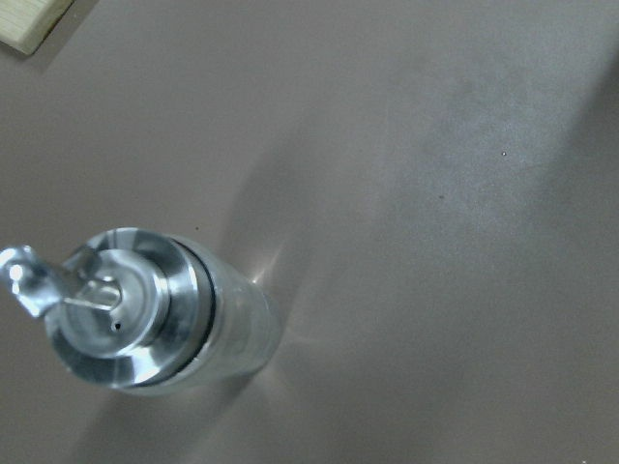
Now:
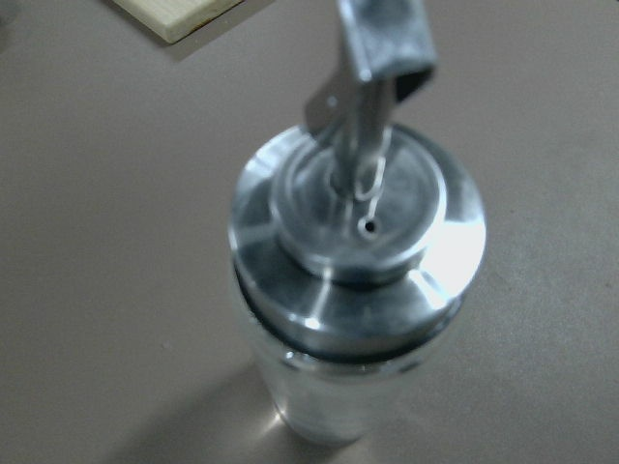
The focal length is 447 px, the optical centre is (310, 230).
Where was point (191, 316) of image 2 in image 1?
hidden
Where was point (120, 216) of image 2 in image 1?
[40, 238]
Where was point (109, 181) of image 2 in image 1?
[20, 209]
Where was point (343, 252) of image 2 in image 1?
[108, 346]
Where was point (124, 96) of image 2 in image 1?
[5, 122]
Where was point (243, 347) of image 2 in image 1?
hidden
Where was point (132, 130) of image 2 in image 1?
[23, 156]
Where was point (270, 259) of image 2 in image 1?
[76, 353]
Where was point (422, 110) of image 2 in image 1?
[274, 68]
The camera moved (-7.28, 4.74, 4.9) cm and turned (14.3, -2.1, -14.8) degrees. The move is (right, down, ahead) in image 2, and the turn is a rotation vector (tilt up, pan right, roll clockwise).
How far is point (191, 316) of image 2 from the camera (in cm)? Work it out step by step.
Match in image 1: hidden, so can't triangulate
Depth ≈ 24.9 cm
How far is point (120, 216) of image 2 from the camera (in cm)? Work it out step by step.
Match in image 1: (40, 238)
Lens distortion: small
Corrected for the turn = (40, 238) rotated by (-14.3, 2.1, 14.8) degrees = (50, 281)
Parallax in x = 50 - 120 = -70 px
Pixels from centre = 50 - 310 = -260 px
Depth = (focal length · move right - pixels from centre · move ahead) / parallax = (447 · (-7.28) - (-260) · 4.9) / (-70) = (-3254.16 - (-1274)) / (-70) = -1980.16 / (-70) = 28.3 cm
